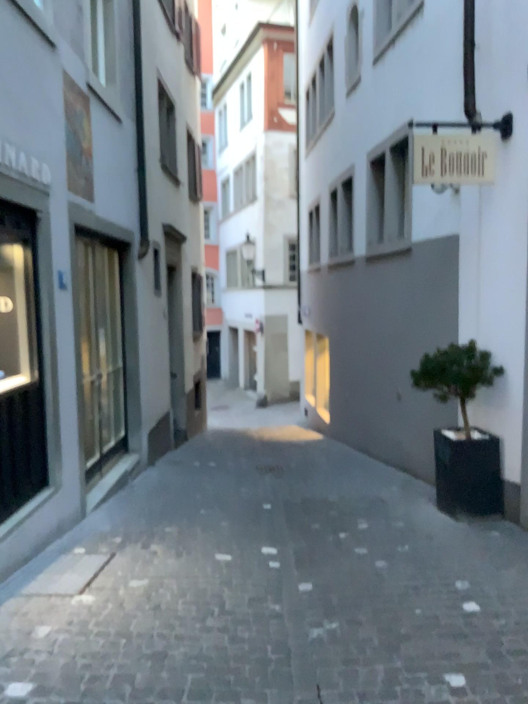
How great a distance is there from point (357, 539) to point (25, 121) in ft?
12.4

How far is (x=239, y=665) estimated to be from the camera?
258 cm

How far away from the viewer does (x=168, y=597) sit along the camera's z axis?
3.30 m

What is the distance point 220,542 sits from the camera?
169 inches

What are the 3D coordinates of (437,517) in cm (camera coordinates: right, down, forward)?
(139, 138, 474)

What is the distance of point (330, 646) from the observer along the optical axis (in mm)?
2758

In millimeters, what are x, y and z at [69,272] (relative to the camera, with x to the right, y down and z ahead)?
(-1564, -580, 4793)

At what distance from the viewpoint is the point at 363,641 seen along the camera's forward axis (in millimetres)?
2801

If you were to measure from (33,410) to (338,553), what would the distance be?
7.87 feet

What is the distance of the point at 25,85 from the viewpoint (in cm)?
418

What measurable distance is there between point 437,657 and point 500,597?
0.79 meters

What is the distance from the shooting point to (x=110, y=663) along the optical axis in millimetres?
2588

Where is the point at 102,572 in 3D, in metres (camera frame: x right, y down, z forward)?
(-0.99, 1.40, 3.67)

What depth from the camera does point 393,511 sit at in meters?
4.96

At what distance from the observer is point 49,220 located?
447 cm

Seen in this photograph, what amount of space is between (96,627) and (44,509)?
1.62 meters
